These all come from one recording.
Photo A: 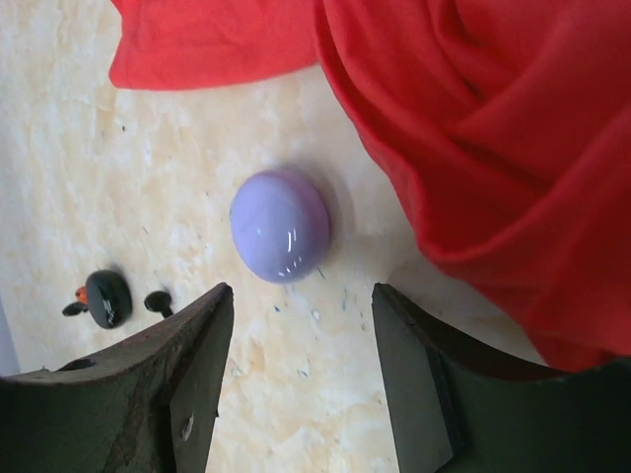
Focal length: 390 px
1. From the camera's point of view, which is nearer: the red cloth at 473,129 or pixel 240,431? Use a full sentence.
Depth-wise, of the red cloth at 473,129 and pixel 240,431, the nearer is the red cloth at 473,129.
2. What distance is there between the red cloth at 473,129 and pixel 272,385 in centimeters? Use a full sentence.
The vector from the red cloth at 473,129 to pixel 272,385 has a length of 16.8 centimetres.
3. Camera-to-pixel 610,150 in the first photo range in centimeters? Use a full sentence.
Pixel 610,150 in the first photo has a depth from the camera of 7.0 centimetres.
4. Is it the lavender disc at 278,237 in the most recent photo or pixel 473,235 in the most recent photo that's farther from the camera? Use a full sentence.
Given the lavender disc at 278,237 in the most recent photo and pixel 473,235 in the most recent photo, the farther one from the lens is the lavender disc at 278,237 in the most recent photo.
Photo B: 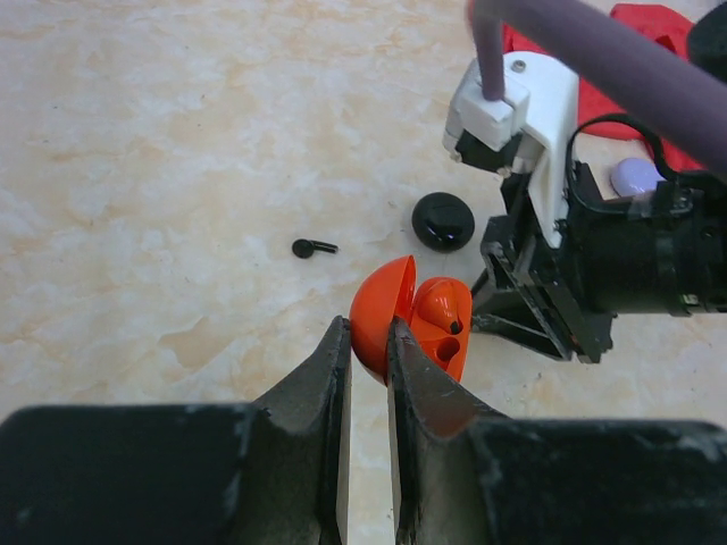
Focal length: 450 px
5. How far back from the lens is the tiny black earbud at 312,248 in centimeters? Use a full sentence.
Along the camera's viewing axis, the tiny black earbud at 312,248 is 30.8 centimetres out.
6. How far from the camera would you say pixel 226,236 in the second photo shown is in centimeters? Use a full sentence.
Pixel 226,236 in the second photo shown has a depth from the camera of 30.6 centimetres.
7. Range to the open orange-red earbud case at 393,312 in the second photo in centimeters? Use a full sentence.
The open orange-red earbud case at 393,312 in the second photo appears at a camera distance of 14.0 centimetres.
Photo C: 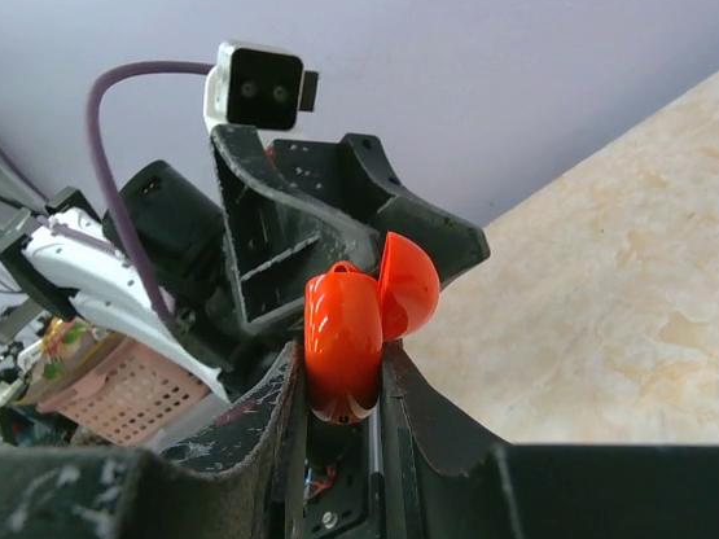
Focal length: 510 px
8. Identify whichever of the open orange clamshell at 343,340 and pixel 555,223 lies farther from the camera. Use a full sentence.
When the open orange clamshell at 343,340 and pixel 555,223 are compared by camera distance, the farther is pixel 555,223.
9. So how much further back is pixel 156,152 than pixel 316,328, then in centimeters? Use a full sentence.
The depth of pixel 156,152 exceeds that of pixel 316,328 by 56.6 centimetres.
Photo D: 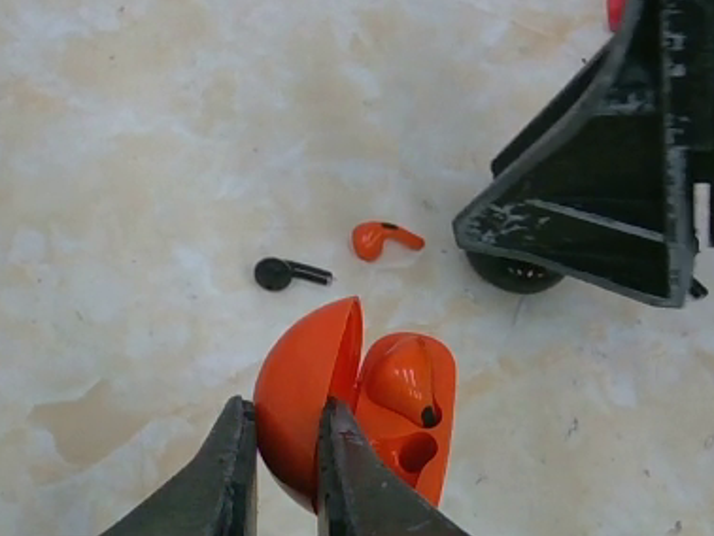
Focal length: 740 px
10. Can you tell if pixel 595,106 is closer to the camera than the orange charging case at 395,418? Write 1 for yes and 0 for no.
0
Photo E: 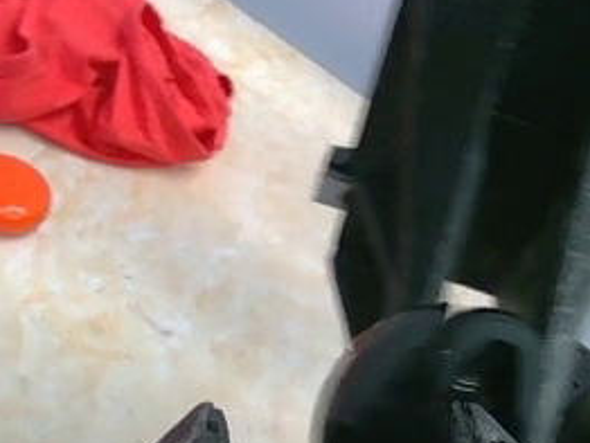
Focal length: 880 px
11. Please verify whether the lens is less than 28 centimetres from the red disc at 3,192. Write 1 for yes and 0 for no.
0
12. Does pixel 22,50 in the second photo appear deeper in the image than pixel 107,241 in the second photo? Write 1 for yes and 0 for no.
1
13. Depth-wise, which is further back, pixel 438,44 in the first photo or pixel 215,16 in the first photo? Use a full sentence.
Between pixel 438,44 in the first photo and pixel 215,16 in the first photo, the greater distance from the camera belongs to pixel 215,16 in the first photo.
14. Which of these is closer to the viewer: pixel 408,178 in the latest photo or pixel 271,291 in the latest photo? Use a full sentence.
Comparing how far pixel 408,178 in the latest photo and pixel 271,291 in the latest photo are from the camera, the nearer is pixel 408,178 in the latest photo.
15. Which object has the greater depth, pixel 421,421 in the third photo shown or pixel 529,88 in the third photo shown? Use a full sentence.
Of the pair pixel 421,421 in the third photo shown and pixel 529,88 in the third photo shown, the one farther out is pixel 529,88 in the third photo shown.
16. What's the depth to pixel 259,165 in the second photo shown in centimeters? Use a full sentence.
The distance between the lens and pixel 259,165 in the second photo shown is 34.1 centimetres.
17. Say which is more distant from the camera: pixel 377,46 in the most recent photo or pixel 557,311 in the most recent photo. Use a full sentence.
For pixel 377,46 in the most recent photo versus pixel 557,311 in the most recent photo, the deeper object is pixel 377,46 in the most recent photo.
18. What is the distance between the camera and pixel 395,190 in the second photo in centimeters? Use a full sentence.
Pixel 395,190 in the second photo has a depth from the camera of 36.0 centimetres.
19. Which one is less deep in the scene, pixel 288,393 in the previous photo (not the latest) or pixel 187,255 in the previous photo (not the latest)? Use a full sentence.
Measured from the camera, the closer of pixel 288,393 in the previous photo (not the latest) and pixel 187,255 in the previous photo (not the latest) is pixel 288,393 in the previous photo (not the latest).
